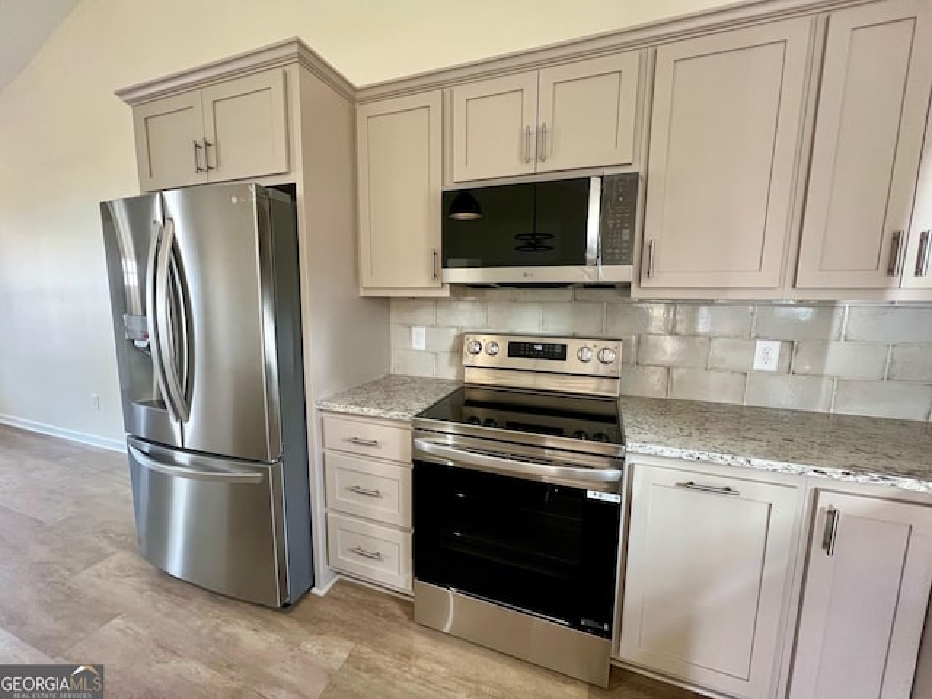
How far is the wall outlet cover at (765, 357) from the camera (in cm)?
166.7
